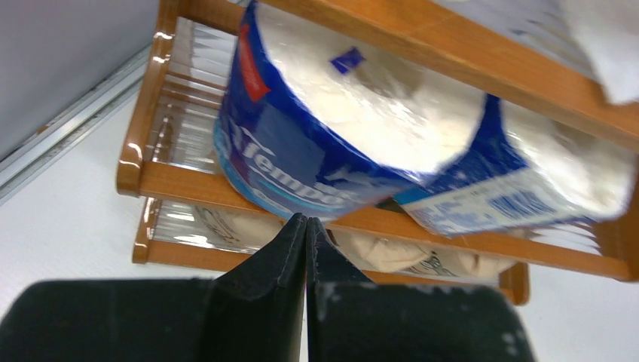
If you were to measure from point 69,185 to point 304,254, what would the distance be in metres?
0.307

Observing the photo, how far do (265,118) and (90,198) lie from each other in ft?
0.904

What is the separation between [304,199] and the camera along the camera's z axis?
163mm

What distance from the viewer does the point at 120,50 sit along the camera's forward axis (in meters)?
0.373

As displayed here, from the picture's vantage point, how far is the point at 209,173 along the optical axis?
203 millimetres

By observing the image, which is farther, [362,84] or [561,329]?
[561,329]

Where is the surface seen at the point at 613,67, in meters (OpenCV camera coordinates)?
(0.119, -0.048, 0.130)

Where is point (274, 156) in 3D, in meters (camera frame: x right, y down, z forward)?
(-0.018, -0.012, 0.140)

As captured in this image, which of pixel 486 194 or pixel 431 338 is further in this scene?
pixel 486 194

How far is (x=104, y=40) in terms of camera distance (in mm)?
340

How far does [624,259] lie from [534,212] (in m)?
0.283

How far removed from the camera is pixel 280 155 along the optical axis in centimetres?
13.7

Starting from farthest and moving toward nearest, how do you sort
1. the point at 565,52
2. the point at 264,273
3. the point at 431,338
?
1. the point at 565,52
2. the point at 264,273
3. the point at 431,338

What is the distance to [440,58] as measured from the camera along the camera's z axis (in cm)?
10.9

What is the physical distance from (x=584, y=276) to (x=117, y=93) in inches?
29.58

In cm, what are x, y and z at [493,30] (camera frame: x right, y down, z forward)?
(6.6, -5.7, 12.0)

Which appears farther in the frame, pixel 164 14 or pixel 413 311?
pixel 164 14

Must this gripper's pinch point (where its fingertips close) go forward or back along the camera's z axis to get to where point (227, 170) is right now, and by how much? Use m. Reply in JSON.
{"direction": "forward", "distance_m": 0.035}

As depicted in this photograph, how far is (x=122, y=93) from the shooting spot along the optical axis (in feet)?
1.176

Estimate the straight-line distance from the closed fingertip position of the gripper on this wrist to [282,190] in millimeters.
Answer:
23

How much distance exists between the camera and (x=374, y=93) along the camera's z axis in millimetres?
123

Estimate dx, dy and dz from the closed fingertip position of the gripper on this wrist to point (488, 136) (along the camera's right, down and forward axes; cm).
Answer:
(9.0, -4.1, 1.2)

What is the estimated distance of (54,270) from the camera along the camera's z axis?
0.289 meters

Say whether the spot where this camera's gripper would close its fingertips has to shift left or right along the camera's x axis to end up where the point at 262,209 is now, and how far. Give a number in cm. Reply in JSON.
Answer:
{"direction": "left", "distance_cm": 3.0}

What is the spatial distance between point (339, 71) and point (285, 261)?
0.069 metres

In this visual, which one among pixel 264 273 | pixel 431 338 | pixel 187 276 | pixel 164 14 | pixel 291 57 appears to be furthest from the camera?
pixel 187 276

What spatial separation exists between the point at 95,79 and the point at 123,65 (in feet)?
0.118
